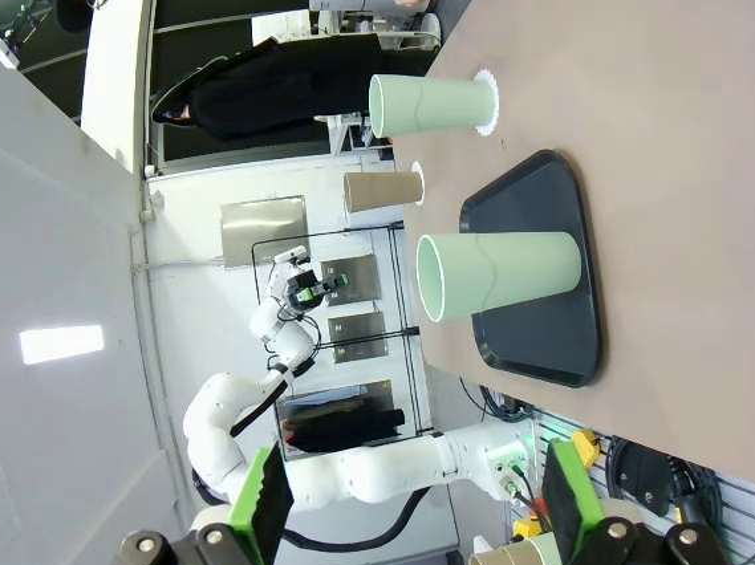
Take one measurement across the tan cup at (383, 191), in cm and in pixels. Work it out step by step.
Physical size ≈ 6.8 cm
Edge pixels: (383, 173), (383, 206)
Size in pixels = 206 - 173 = 33 px
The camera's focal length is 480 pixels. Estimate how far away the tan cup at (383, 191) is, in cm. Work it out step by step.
Depth = focal length · physical size / size in pixels = 480 · 6.8 / 33 = 98.9 cm
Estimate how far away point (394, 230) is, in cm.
425.9
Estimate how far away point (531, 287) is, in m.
0.47
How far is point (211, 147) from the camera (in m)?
4.15
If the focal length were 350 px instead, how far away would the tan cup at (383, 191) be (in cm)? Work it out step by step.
Depth = focal length · physical size / size in pixels = 350 · 6.8 / 33 = 72.1 cm
